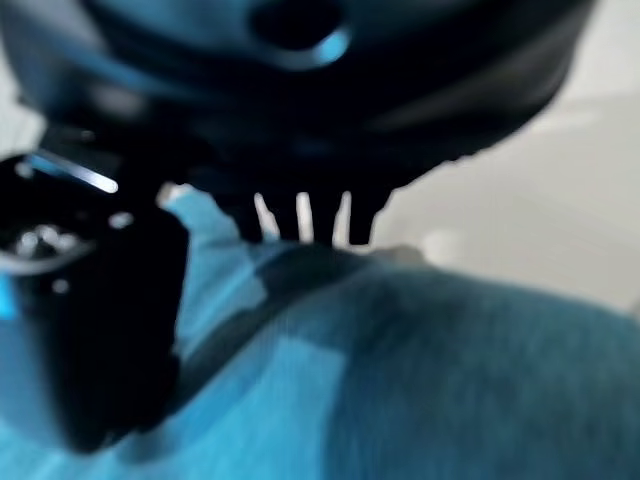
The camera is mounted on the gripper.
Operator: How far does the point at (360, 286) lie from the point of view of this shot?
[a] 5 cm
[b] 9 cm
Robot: b
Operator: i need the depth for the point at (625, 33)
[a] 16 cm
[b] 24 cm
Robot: a
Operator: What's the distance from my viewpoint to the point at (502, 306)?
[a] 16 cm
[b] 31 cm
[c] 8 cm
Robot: c
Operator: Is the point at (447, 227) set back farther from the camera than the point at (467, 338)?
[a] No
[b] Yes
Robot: b
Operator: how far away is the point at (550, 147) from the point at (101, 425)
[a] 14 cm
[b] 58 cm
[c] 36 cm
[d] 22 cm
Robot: d
